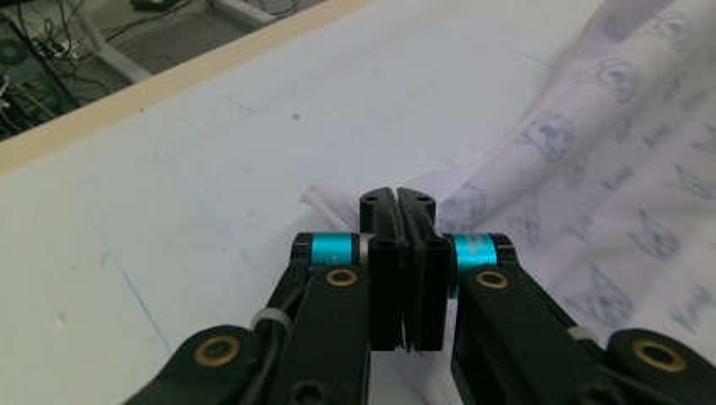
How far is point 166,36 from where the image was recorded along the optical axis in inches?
61.13

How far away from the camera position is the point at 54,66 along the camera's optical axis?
138.7cm

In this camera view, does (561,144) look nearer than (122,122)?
Yes

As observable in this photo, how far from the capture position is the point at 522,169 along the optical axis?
0.169 metres

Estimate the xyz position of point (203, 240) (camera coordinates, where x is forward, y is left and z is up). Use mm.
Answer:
(204, 85, -22)

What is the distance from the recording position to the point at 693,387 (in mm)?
49

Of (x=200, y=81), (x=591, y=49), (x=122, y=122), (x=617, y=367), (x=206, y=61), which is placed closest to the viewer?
(x=617, y=367)

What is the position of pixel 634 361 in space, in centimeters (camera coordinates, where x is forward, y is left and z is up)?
(5.2, -4.0, -2.3)

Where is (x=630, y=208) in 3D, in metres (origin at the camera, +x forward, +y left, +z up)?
(0.197, -0.149, -0.004)

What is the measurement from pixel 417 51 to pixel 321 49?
86 mm

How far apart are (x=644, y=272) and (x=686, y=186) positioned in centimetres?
6.5

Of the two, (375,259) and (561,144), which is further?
(561,144)

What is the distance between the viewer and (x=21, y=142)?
0.946 feet

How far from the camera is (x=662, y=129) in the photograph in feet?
0.684

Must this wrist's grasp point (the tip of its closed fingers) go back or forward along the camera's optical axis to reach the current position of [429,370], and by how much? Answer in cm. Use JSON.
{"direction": "forward", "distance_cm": 4.5}

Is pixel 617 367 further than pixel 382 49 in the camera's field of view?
No

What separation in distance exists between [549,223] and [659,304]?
0.200 ft

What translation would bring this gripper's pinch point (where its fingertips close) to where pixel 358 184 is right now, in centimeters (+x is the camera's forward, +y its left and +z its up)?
(11.3, 0.9, 1.7)

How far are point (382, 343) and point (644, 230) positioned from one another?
0.605 feet

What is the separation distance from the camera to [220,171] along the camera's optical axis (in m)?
0.237

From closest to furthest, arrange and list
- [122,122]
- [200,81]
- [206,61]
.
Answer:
1. [122,122]
2. [200,81]
3. [206,61]

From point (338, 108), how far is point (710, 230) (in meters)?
0.233

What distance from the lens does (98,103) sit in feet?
1.038

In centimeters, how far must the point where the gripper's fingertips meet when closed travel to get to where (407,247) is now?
2.4

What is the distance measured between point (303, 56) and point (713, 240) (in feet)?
1.004

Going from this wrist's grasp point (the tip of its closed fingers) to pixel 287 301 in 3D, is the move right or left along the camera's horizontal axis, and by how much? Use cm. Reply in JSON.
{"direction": "left", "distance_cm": 2.4}

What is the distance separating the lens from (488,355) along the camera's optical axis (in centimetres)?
6.2
